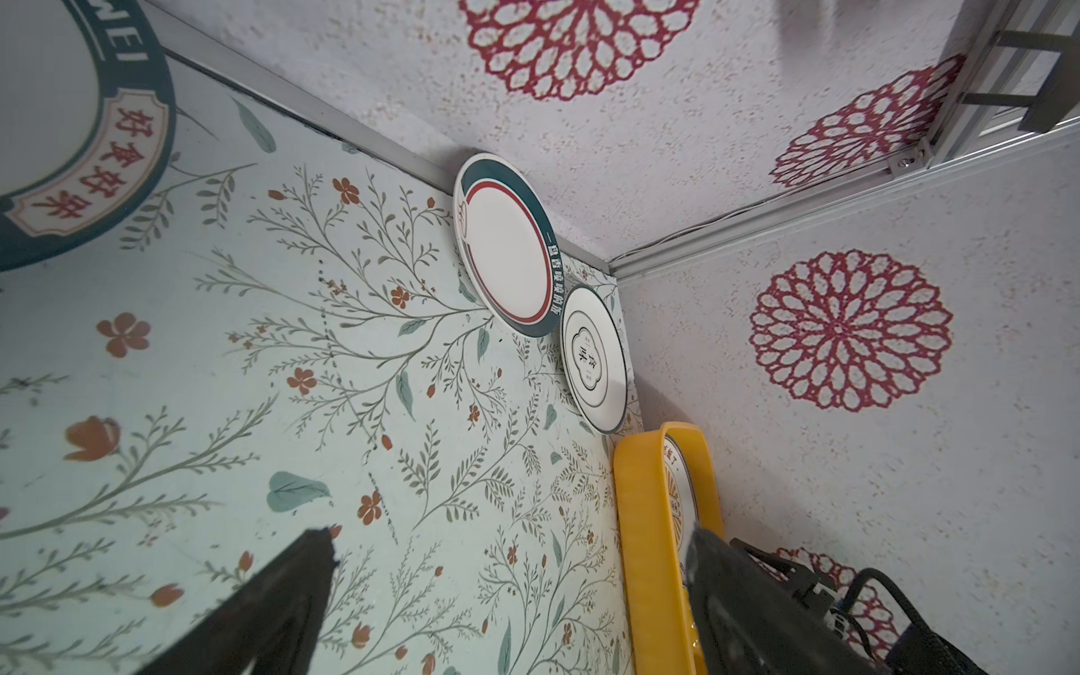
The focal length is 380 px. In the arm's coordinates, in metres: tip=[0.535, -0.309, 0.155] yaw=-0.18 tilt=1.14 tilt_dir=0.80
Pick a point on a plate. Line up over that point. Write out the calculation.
Plate: at (508, 244)
Going straight down, the gripper lands at: (262, 529)
Gap right in the picture ≈ 0.178 m
Gap up in the picture ≈ 0.245 m
Picture right, in the arm's axes = (cos(yaw), sin(yaw)) = (cos(-0.18), sin(-0.18)) = (0.984, -0.179)
Picture up, in the arm's axes = (-sin(yaw), cos(yaw)) = (0.179, 0.984)
Move = gap right × picture right + gap up × picture up = 0.178 × (0.984, -0.179) + 0.245 × (0.179, 0.984) = (0.219, 0.209) m
Target = tip + move = (0.535, -0.309) + (0.219, 0.209) = (0.754, -0.100) m
Distance to move = √(0.219² + 0.209²) = 0.303 m
Lined up before moving (within 0.02 m)? 0.303 ≥ 0.02, so no
